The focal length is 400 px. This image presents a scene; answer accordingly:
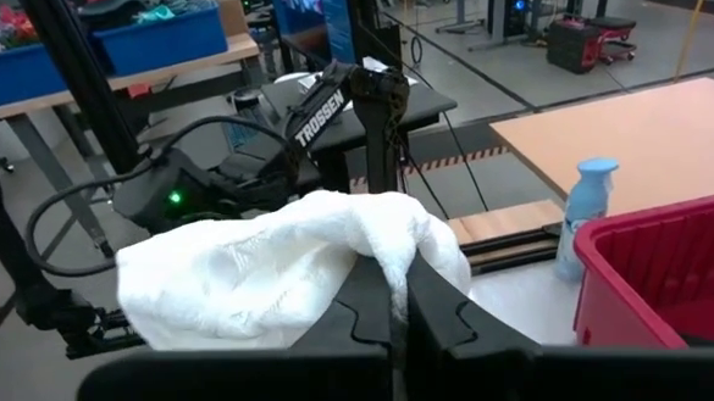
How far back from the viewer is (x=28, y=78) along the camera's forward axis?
1724 millimetres

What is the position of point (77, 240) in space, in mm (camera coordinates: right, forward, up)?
(-1878, 2593, -270)

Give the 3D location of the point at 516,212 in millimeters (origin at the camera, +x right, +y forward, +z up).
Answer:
(367, 915, -28)

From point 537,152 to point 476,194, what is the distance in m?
1.436

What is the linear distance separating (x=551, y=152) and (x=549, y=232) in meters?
0.327

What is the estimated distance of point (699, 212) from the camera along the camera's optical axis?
55.1 cm

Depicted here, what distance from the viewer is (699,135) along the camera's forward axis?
1033 millimetres

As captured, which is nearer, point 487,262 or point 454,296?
point 454,296

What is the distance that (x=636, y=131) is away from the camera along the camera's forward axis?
3.615ft

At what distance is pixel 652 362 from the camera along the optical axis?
35 millimetres

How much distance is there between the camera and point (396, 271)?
8.8 cm

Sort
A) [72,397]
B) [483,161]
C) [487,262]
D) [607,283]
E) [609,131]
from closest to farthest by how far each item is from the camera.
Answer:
[607,283] < [487,262] < [609,131] < [72,397] < [483,161]

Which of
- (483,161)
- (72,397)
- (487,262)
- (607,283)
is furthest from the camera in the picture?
(483,161)

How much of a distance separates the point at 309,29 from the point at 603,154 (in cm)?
89.9

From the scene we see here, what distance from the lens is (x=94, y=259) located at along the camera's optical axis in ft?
7.884

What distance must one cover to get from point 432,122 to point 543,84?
304.7cm

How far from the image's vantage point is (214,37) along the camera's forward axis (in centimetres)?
197.8

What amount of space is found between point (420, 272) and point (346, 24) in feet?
3.130

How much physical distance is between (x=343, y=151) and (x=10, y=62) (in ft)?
5.428

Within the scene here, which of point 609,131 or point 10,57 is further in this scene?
point 10,57

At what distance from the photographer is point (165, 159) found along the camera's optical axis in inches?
14.14

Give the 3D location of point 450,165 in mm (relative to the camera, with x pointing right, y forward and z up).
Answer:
(663, 2811, 250)

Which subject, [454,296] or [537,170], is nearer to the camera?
[454,296]
